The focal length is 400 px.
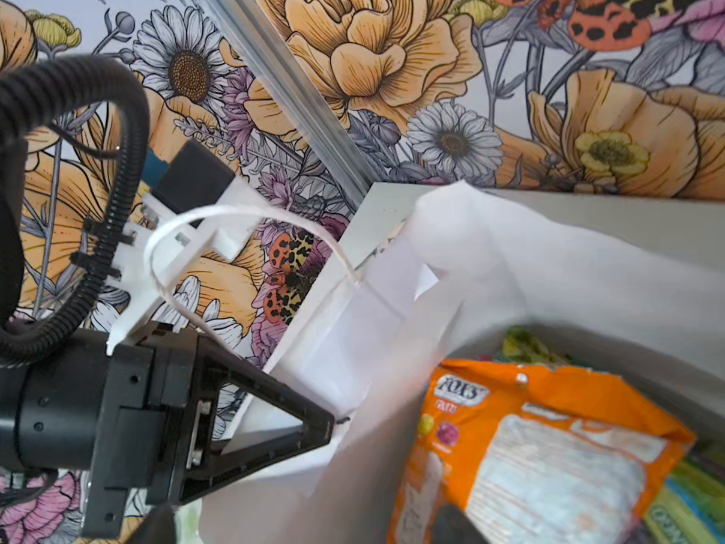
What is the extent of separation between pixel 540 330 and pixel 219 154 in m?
0.419

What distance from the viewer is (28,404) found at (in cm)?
14.1

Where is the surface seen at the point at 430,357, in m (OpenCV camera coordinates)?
(0.039, 0.048, 0.246)

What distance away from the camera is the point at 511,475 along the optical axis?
175 mm

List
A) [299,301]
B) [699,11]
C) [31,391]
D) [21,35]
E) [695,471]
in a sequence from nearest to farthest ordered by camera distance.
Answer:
1. [31,391]
2. [695,471]
3. [699,11]
4. [21,35]
5. [299,301]

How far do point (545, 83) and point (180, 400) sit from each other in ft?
1.285

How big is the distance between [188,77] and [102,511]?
46.1cm

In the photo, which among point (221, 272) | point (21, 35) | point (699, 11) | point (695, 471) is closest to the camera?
point (695, 471)

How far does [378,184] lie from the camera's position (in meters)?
0.646

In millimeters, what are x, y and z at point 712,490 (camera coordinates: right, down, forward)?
(141, 84, 184)

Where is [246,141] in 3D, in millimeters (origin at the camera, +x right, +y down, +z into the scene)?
(-158, -163, 533)

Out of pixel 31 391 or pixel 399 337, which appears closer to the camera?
pixel 31 391

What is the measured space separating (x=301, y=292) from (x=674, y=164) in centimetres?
46.5

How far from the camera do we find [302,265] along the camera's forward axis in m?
0.645

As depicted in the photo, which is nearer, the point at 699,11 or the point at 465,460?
the point at 465,460

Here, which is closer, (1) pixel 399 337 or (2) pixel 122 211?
(2) pixel 122 211

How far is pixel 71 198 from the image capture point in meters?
0.402

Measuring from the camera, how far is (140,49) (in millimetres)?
424

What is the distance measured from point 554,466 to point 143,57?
50.5 centimetres

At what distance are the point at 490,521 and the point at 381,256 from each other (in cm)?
11.6

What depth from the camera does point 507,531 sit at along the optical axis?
0.537 feet

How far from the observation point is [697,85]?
33.7 cm

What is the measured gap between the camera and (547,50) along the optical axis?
368 mm
